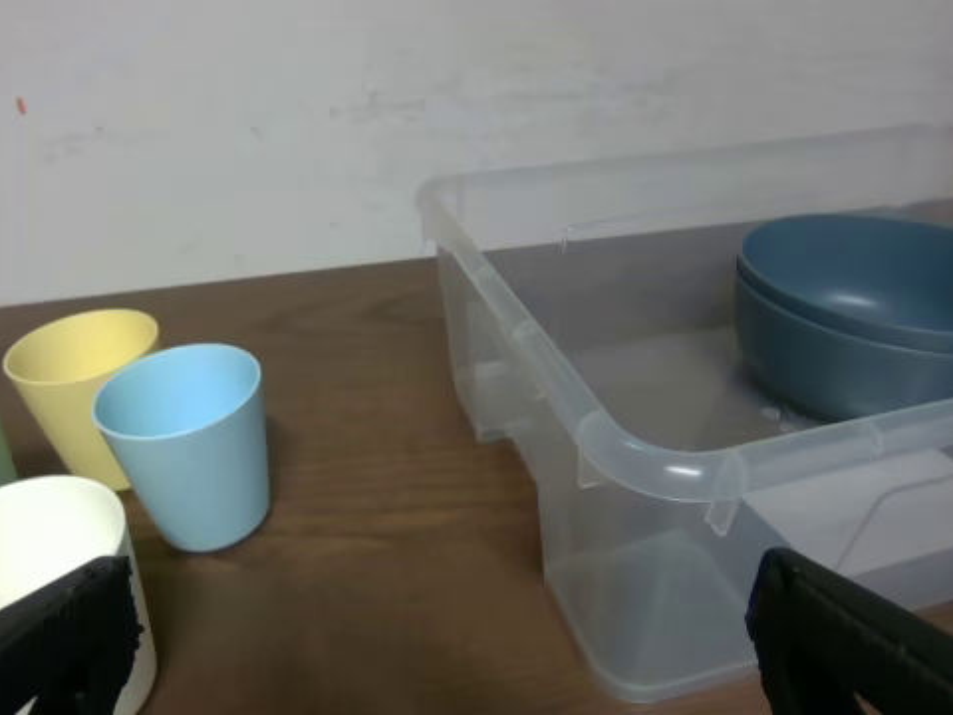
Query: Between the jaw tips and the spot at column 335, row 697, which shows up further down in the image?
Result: the spot at column 335, row 697
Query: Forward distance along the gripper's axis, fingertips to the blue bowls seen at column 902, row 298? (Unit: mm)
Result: 316 mm
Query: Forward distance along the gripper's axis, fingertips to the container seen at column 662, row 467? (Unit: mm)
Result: 66 mm
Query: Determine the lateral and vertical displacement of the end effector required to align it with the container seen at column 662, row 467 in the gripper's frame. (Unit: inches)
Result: right: 2.4 in, down: 1.0 in
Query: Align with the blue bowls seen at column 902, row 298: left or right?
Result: right
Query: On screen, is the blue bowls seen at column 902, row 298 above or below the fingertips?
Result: above
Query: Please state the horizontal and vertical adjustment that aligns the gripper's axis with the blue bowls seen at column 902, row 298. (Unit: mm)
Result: right: 304 mm, down: 74 mm
